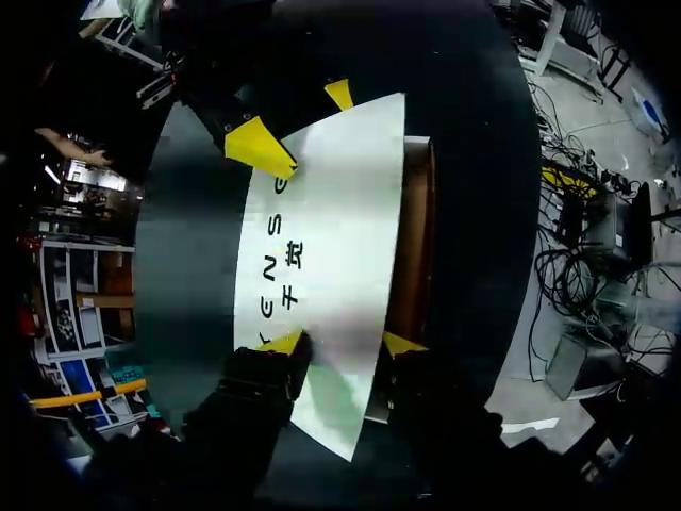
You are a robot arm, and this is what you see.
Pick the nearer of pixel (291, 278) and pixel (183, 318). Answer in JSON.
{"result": "pixel (291, 278)"}
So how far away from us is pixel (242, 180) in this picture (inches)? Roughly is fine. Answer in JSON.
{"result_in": 9}
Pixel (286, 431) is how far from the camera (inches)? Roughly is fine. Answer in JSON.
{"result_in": 8}
